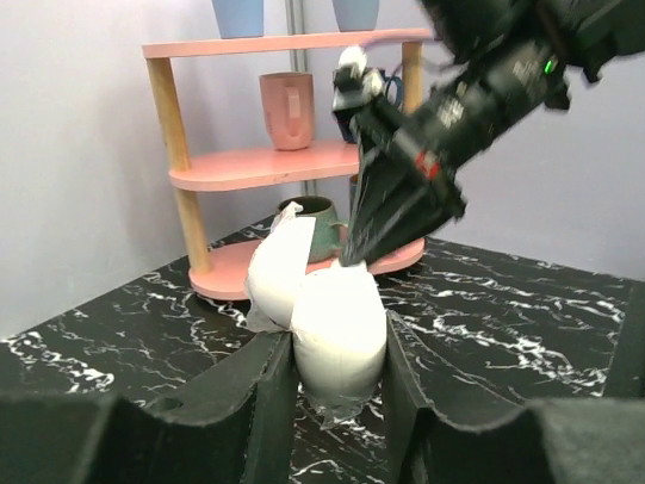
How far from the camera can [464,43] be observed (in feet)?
1.038

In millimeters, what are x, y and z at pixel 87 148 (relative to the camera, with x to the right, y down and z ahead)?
(-345, -137, 702)

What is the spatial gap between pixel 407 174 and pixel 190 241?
480mm

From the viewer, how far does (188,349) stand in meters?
0.610

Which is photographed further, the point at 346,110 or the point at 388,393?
the point at 346,110

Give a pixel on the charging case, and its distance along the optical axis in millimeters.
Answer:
(341, 330), 110 millimeters

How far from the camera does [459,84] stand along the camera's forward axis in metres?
0.325

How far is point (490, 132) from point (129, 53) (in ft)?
1.984

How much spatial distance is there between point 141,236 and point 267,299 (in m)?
0.739

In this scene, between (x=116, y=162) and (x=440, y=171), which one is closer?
(x=440, y=171)

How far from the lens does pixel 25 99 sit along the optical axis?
2.052 ft

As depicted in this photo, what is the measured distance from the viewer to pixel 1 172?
0.621m

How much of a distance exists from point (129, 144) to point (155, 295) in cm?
24.1

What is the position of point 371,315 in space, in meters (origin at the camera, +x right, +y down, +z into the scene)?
(0.012, 0.019, 0.116)

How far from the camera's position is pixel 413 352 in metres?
0.103

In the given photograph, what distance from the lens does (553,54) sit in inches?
12.29

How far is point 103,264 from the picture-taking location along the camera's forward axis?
29.89 inches

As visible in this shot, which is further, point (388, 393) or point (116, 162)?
point (116, 162)
